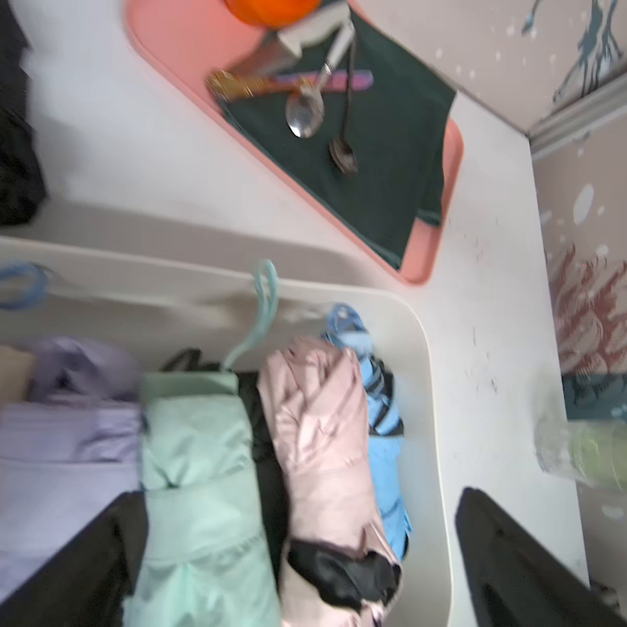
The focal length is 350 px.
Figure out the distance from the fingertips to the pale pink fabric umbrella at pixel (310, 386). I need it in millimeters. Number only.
101
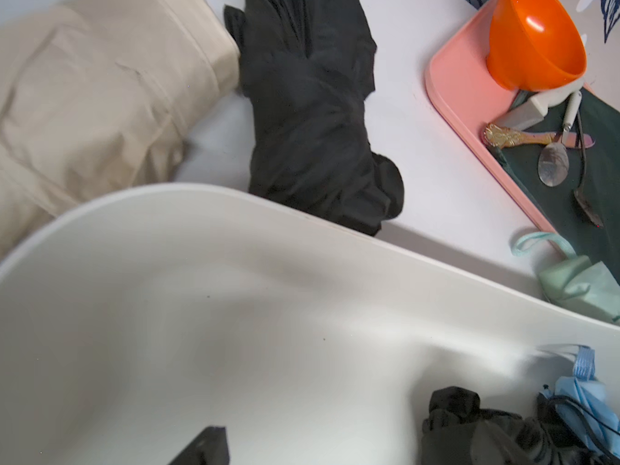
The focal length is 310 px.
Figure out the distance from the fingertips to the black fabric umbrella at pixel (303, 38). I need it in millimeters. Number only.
177
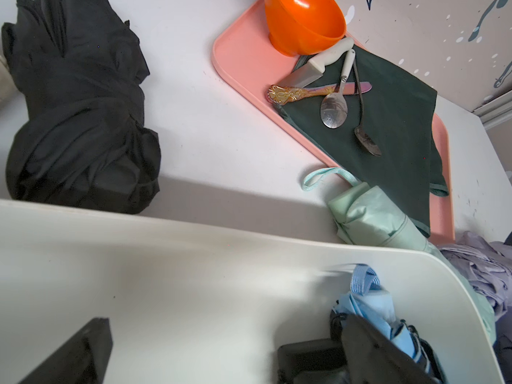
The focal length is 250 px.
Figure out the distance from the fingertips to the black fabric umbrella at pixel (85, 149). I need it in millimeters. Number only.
108
